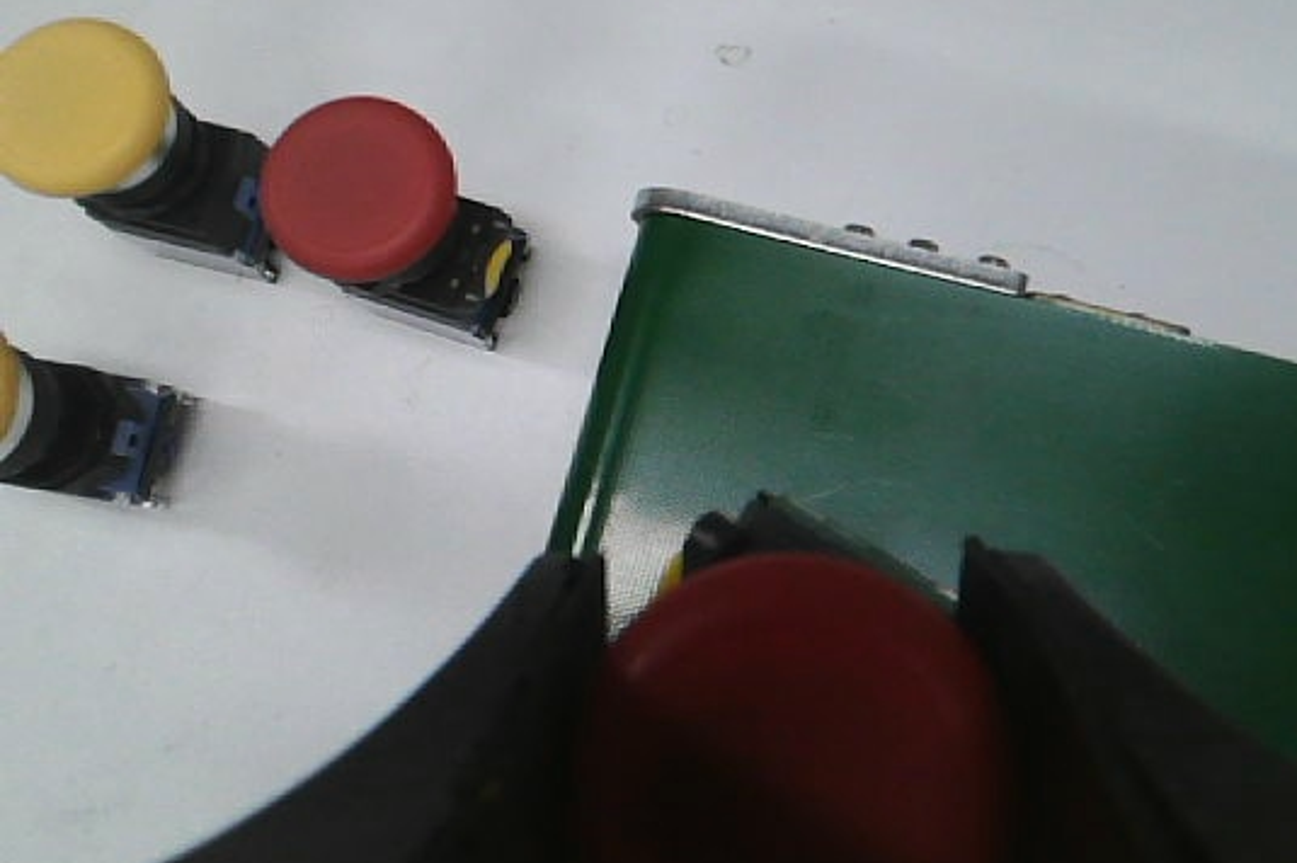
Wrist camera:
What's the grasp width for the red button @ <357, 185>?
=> around 0.038 m
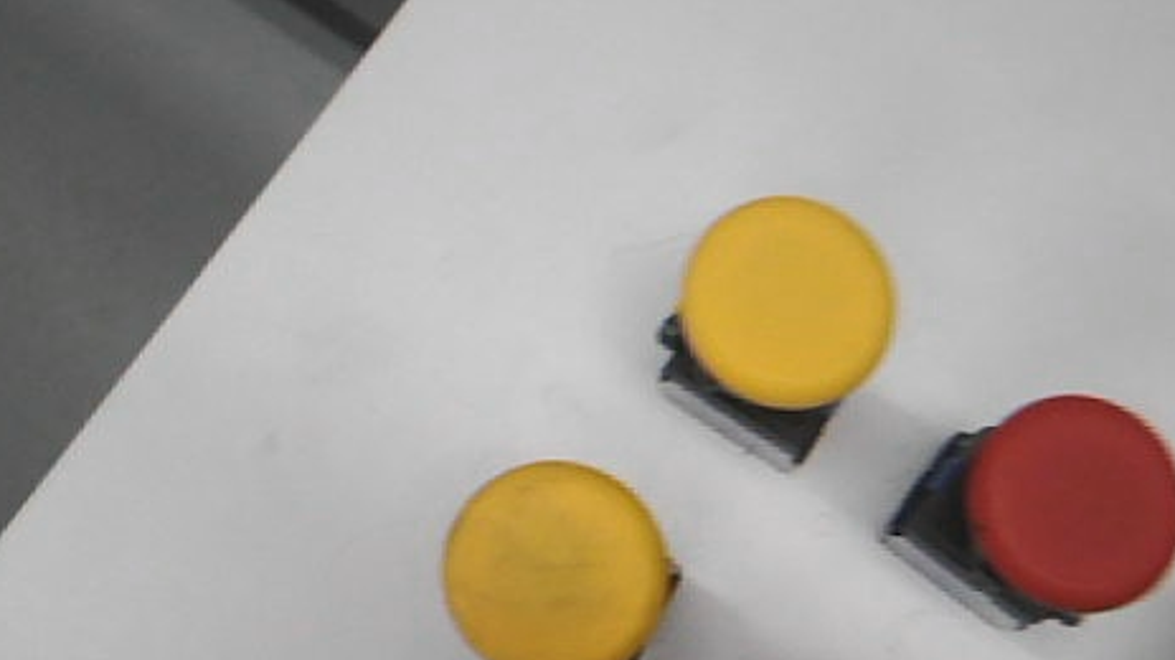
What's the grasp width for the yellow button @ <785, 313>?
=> around 0.037 m
